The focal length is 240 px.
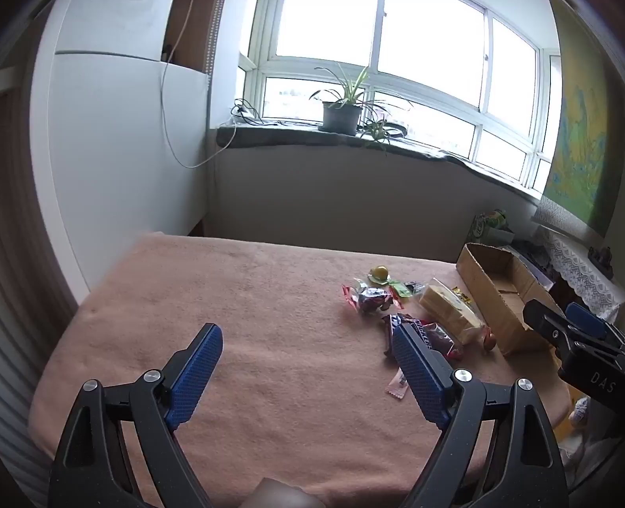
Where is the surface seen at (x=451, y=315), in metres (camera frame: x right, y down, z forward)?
(0.185, 0.081, 0.279)

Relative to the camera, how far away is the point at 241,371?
0.23 meters

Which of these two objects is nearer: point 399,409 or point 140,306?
point 399,409

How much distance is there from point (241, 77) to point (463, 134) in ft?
5.06

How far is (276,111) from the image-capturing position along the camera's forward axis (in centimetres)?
133.6

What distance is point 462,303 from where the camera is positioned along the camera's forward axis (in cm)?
28.4

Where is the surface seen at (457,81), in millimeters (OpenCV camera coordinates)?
(1037, -1234, 1178)

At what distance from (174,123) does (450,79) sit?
174.6 cm

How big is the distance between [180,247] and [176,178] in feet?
0.92

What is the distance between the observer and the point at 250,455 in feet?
0.50

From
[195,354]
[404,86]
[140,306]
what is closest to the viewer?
[195,354]

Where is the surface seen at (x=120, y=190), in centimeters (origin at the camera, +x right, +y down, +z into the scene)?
(-35.9, -12.2, 33.9)

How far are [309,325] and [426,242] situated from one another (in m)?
0.82

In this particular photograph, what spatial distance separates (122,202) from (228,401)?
0.40 m

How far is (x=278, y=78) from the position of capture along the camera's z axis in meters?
1.22

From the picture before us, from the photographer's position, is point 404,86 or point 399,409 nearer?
point 399,409

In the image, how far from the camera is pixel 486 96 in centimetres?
117.5

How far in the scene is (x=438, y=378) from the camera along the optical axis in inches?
2.67

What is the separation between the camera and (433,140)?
4.665 ft

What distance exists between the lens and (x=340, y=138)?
2.393 ft

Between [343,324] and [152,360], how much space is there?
244mm

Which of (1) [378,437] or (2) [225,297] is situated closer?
(1) [378,437]

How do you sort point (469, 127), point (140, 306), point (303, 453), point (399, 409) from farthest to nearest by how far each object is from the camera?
1. point (469, 127)
2. point (140, 306)
3. point (399, 409)
4. point (303, 453)
